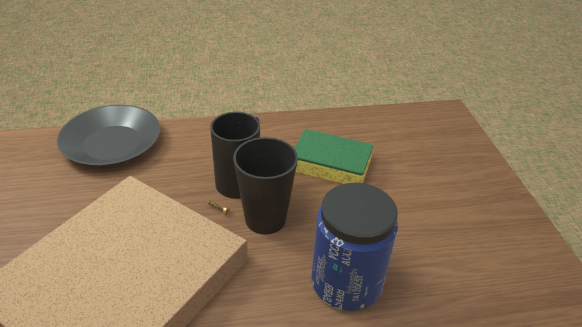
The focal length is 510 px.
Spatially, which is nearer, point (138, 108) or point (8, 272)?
point (8, 272)

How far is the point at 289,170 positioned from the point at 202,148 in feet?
0.805

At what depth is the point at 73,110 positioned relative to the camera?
2.024 metres

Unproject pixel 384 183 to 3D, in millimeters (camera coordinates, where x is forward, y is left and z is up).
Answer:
(758, -140, -30)

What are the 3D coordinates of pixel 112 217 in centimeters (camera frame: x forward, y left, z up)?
(63.7, 22.3, -6.8)

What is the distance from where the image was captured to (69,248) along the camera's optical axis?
0.598m

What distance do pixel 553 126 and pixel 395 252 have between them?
5.556 feet

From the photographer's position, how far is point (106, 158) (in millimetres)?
774

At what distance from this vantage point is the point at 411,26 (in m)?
2.696

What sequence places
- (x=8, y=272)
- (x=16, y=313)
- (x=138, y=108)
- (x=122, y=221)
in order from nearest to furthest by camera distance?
(x=16, y=313), (x=8, y=272), (x=122, y=221), (x=138, y=108)

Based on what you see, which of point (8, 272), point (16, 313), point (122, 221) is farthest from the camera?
point (122, 221)

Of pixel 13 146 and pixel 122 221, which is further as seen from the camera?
pixel 13 146

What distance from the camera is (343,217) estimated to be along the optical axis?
0.524m

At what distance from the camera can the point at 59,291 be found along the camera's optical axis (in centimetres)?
55.3

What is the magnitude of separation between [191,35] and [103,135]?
1834mm

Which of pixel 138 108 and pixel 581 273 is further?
pixel 138 108

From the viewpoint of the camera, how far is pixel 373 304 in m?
0.599

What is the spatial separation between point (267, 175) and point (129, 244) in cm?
19.5

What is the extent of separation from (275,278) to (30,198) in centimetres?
36.7

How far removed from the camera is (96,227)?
2.048 ft

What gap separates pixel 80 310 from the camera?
536 mm

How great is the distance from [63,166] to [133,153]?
0.104 m

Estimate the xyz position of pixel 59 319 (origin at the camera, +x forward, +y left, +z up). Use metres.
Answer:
(0.527, 0.240, -0.162)
